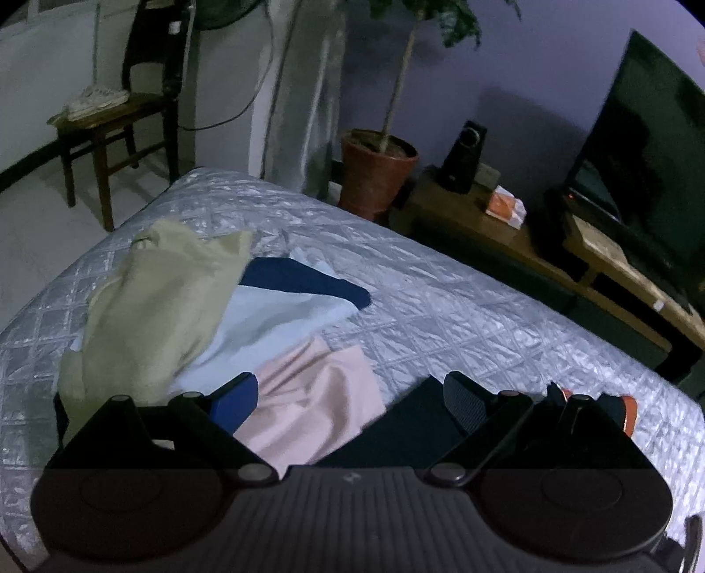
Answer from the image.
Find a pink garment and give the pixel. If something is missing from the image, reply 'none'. (317, 397)
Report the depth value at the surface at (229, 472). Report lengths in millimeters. 59 mm
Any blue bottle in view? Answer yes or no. no
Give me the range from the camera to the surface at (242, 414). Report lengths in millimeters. 118 mm
